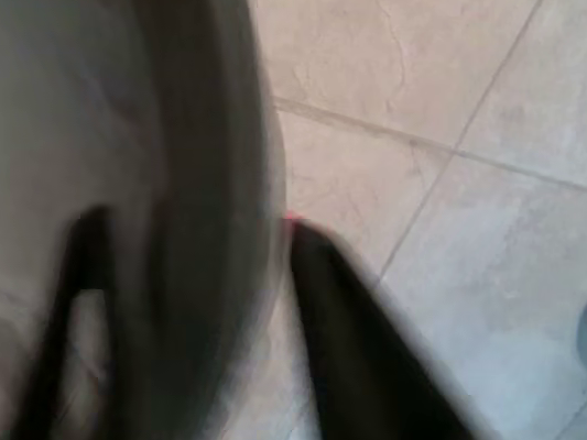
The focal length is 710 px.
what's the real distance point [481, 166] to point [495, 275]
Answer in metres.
I get 0.101 metres.

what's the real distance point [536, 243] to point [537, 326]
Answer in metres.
I get 0.088 metres.

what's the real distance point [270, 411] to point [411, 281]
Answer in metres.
I get 0.148 metres.

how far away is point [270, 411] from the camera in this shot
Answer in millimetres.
Looks like 558 millimetres.

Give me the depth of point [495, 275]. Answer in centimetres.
Looks like 56.5 centimetres.

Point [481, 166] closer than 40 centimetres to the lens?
No

